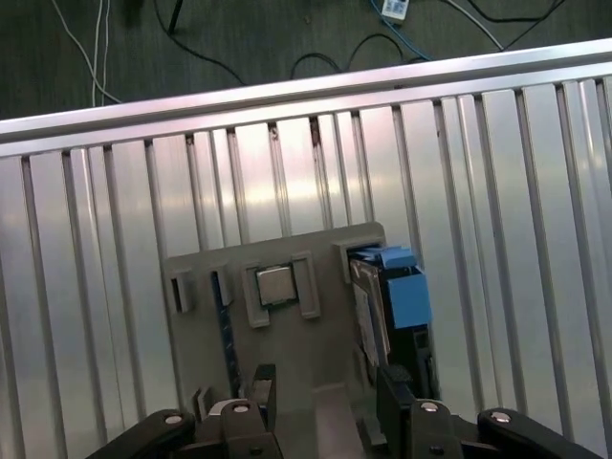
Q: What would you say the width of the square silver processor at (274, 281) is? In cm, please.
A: 3.1 centimetres
